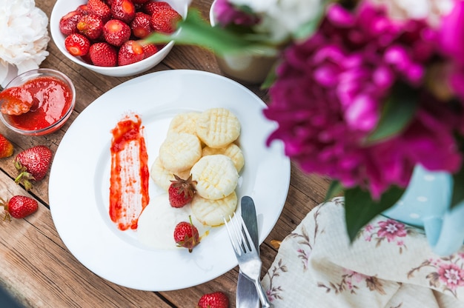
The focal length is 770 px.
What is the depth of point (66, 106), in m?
0.932
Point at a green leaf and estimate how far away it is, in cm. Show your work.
Pixel: (210, 38)
Endpoints: (145, 38), (277, 49)
Size in pixels = √((277 − 145)² + (49 − 38)²) = 132 px
Actual size ≈ 9.5 cm
Distance = focal length × actual size ÷ size in pixels = 770 × 9.5 ÷ 132 = 55.4 cm
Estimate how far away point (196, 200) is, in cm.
86.2
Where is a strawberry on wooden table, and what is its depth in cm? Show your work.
Pixel: (32, 164)
Endpoints: (18, 183), (45, 146)
Size in pixels = √((45 − 18)² + (183 − 146)²) = 46 px
Actual size ≈ 5.4 cm
Distance = focal length × actual size ÷ size in pixels = 770 × 5.4 ÷ 46 = 90.4 cm
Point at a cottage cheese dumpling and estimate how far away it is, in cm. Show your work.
Pixel: (215, 176)
Endpoints: (190, 171), (238, 181)
Size in pixels = √((238 − 190)² + (181 − 171)²) = 49 px
Actual size ≈ 5.3 cm
Distance = focal length × actual size ÷ size in pixels = 770 × 5.3 ÷ 49 = 83.3 cm
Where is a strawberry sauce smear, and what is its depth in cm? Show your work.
Pixel: (127, 173)
Endpoints: (124, 229), (130, 115)
Size in pixels = √((130 − 124)² + (229 − 115)²) = 114 px
Actual size ≈ 13.4 cm
Distance = focal length × actual size ÷ size in pixels = 770 × 13.4 ÷ 114 = 90.5 cm
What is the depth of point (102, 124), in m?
0.910
